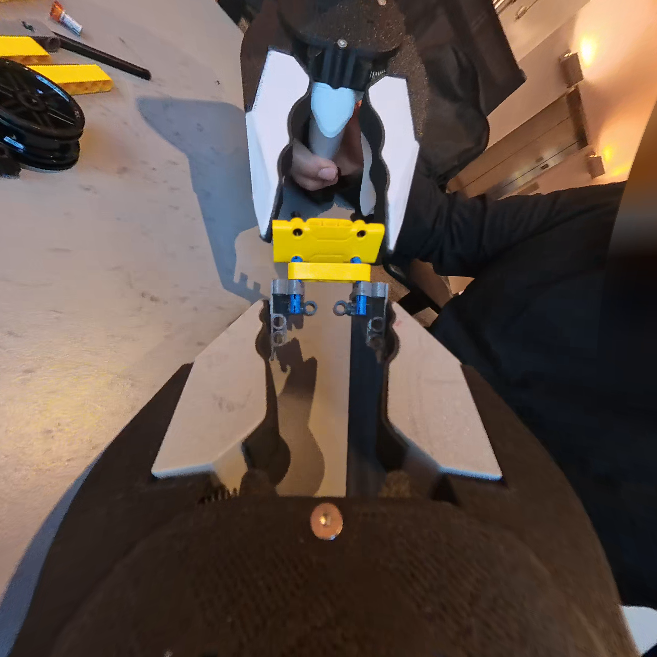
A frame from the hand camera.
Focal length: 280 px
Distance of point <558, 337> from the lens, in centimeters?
Its depth is about 28.1 cm.

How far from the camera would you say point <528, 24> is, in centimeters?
The depth is 428.0 cm.

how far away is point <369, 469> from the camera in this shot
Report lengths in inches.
It's about 7.3 in away.

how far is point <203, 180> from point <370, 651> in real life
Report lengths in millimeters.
216 mm

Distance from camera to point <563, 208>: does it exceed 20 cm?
Yep

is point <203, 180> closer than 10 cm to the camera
Nope

